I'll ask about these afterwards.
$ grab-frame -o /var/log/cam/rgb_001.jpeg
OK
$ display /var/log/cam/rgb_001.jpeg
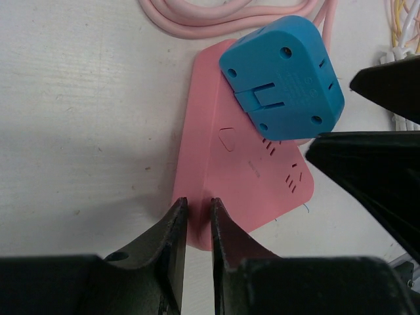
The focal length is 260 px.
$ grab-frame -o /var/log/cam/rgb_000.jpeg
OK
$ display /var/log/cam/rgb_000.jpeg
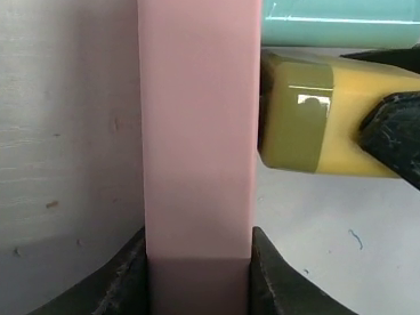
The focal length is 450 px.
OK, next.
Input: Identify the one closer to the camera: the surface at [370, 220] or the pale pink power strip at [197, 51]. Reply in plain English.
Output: Comparing the surface at [370, 220] with the pale pink power strip at [197, 51], the nearer to the camera is the pale pink power strip at [197, 51].
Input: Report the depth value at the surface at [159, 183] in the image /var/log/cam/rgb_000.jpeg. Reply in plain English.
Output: From the lens, the surface at [159, 183] in the image /var/log/cam/rgb_000.jpeg is about 10.3 centimetres away.
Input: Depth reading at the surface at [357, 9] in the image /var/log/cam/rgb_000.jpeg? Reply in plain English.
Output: The surface at [357, 9] in the image /var/log/cam/rgb_000.jpeg has a depth from the camera of 10.7 centimetres.
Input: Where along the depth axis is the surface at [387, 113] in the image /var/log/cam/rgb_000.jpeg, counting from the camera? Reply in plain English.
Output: The depth at the surface at [387, 113] in the image /var/log/cam/rgb_000.jpeg is 9.8 centimetres.
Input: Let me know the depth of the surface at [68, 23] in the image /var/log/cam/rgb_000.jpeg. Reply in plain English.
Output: From the lens, the surface at [68, 23] in the image /var/log/cam/rgb_000.jpeg is about 11.7 centimetres away.
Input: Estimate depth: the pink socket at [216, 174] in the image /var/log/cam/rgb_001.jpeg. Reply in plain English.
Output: The estimated depth of the pink socket at [216, 174] in the image /var/log/cam/rgb_001.jpeg from the camera is 15.1 centimetres.
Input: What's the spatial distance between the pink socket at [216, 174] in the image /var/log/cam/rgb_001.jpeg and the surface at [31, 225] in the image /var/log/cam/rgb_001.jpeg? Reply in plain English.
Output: Going straight from the pink socket at [216, 174] in the image /var/log/cam/rgb_001.jpeg to the surface at [31, 225] in the image /var/log/cam/rgb_001.jpeg covers 10.8 centimetres.
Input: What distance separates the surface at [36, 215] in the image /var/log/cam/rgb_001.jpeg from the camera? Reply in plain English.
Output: From where the picture was taken, the surface at [36, 215] in the image /var/log/cam/rgb_001.jpeg is about 14.1 centimetres away.
